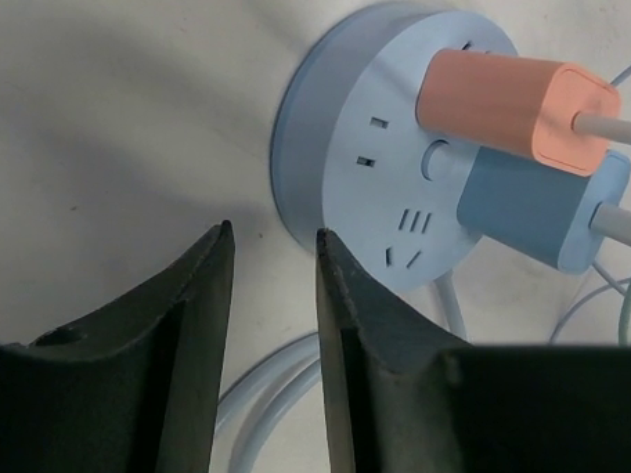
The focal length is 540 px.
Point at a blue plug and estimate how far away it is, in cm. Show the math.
Location: (544, 209)
Edges: (475, 161), (594, 214)
Apparent span = √((594 - 475)² + (214 - 161)²) = 130 px
Real span ≈ 4.3 cm
Depth = focal length · real span / apparent span = 540 · 4.3 / 130 = 17.9 cm
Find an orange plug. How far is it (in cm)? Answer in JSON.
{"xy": [515, 109], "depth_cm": 14.4}
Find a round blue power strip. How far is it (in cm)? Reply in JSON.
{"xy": [389, 179], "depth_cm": 17.6}
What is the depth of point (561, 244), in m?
0.170
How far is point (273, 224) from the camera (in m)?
0.192
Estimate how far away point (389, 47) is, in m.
0.159
